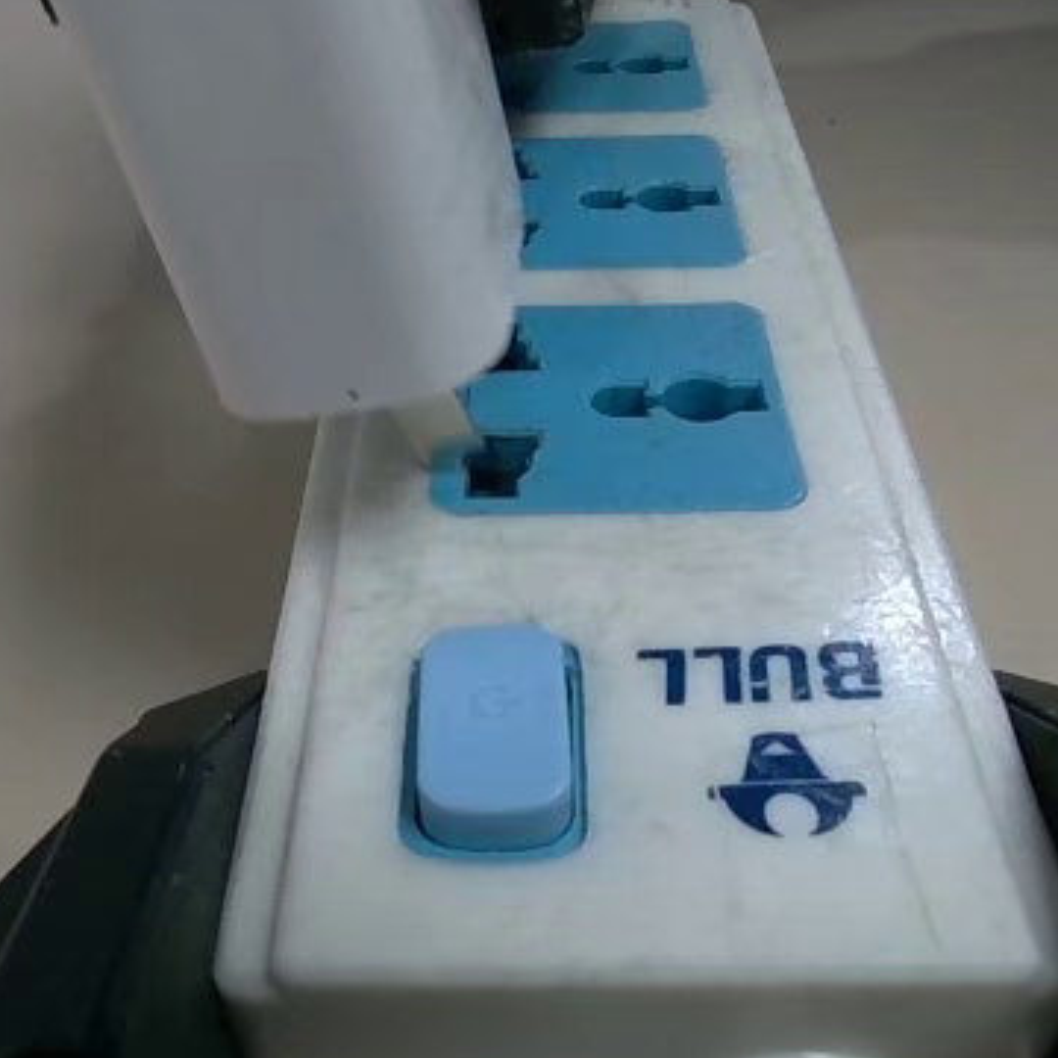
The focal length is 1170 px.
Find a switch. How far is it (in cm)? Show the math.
Position in the image: (495, 736)
Edges: (407, 739), (580, 739)
Size in the image = 580 - 407 = 173 px
True size ~ 1.2 cm
Distance = focal length * true size / size in the image = 1170 * 1.2 / 173 = 8.1 cm
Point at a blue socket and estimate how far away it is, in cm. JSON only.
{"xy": [633, 404], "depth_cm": 11.5}
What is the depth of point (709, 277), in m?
0.126
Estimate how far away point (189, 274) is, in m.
0.078
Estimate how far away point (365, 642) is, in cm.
9.1
